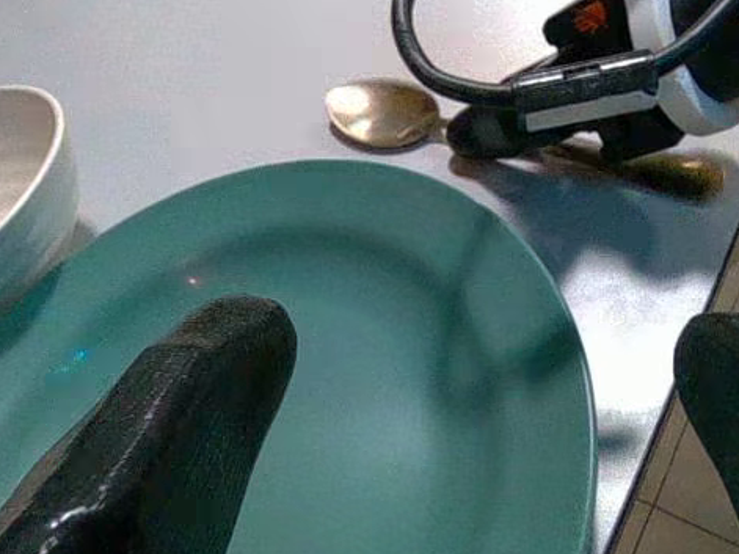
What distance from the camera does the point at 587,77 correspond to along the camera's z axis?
15.0cm

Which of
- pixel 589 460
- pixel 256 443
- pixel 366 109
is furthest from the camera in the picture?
pixel 366 109

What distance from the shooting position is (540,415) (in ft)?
0.520

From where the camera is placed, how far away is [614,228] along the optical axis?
0.717 feet

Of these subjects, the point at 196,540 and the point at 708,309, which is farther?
the point at 708,309

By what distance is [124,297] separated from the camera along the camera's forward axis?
0.237 m

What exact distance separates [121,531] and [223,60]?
35.6cm

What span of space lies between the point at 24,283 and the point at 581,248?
7.91 inches

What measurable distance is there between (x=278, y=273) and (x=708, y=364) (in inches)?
6.39

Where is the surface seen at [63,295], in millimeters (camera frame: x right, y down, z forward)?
(-109, 7, 236)

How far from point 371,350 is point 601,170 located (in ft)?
0.376

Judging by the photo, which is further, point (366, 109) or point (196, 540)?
point (366, 109)

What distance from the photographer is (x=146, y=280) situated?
0.238 m

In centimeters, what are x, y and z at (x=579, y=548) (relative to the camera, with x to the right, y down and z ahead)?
(4.5, 5.8, 13.2)

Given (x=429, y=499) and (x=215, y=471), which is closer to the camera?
(x=215, y=471)

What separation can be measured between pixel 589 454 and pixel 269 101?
10.14 inches

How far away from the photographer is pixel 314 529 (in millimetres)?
172

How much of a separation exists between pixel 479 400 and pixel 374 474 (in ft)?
0.117

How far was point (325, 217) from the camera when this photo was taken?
22.1cm

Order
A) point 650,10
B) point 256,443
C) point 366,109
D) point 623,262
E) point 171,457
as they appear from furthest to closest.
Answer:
1. point 366,109
2. point 623,262
3. point 650,10
4. point 256,443
5. point 171,457

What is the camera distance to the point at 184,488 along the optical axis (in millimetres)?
69

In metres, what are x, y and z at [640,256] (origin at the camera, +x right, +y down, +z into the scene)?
(0.092, -0.007, 0.208)

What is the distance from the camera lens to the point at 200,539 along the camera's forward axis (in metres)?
0.074
